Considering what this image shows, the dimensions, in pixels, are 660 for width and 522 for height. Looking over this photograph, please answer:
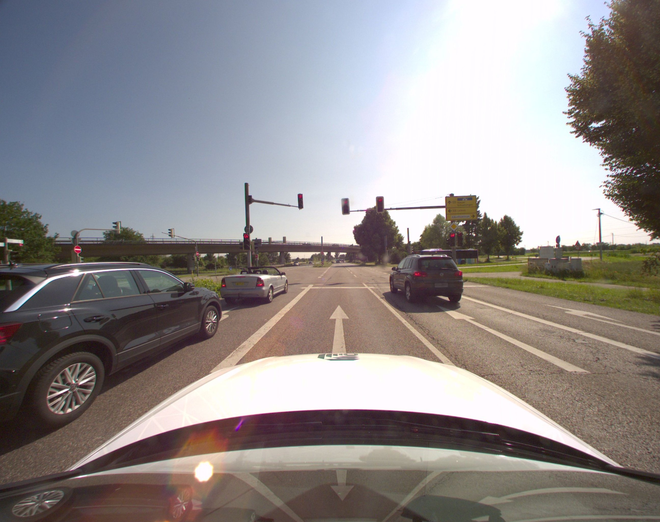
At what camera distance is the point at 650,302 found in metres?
7.52

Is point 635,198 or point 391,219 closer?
point 635,198

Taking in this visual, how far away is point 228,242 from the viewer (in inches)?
2496

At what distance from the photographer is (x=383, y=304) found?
8240mm

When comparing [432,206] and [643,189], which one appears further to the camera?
[432,206]

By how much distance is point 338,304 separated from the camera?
8.31 meters

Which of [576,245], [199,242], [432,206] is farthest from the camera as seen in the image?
[199,242]

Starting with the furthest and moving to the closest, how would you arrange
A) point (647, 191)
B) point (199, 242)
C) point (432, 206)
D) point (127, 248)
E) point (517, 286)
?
point (199, 242), point (127, 248), point (432, 206), point (517, 286), point (647, 191)

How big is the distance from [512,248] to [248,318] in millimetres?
85944

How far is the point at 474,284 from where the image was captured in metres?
14.2

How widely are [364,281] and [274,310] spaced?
10481 mm

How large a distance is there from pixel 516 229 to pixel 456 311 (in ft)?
266

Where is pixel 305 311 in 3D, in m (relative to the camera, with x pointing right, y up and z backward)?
(-0.85, -1.51, -7.24)

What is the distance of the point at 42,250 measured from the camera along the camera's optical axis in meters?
34.8

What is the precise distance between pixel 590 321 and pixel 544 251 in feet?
63.6

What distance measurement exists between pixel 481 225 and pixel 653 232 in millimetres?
61327

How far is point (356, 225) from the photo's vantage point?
206 ft

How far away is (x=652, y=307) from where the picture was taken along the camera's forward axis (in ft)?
22.4

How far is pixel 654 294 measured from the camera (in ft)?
26.7

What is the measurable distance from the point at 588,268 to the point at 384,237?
44161 mm

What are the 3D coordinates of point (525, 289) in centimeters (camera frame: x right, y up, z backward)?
(865, -135, -1118)

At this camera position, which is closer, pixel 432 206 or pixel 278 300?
pixel 278 300

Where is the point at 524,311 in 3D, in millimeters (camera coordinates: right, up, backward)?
(5370, -1443, -6980)
